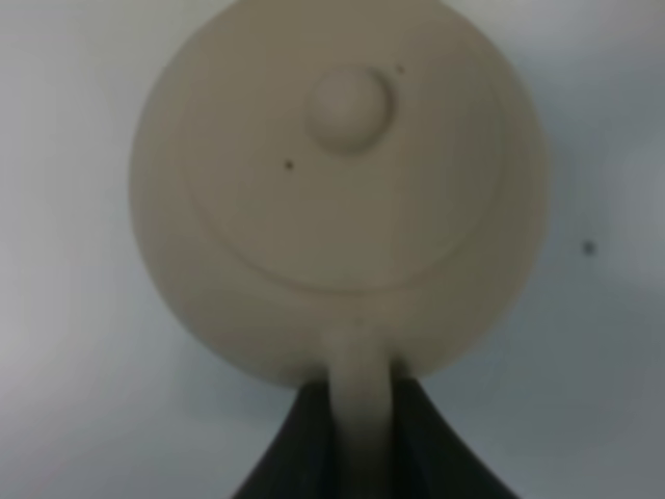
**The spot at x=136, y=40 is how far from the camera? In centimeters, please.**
20.3 cm

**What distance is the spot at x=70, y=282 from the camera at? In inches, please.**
8.0 in

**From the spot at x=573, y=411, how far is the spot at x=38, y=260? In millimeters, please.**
182 mm

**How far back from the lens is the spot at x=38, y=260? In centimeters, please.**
20.3 cm

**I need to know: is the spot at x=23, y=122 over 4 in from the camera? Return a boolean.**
true

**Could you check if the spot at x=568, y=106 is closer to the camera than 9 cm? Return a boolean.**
false

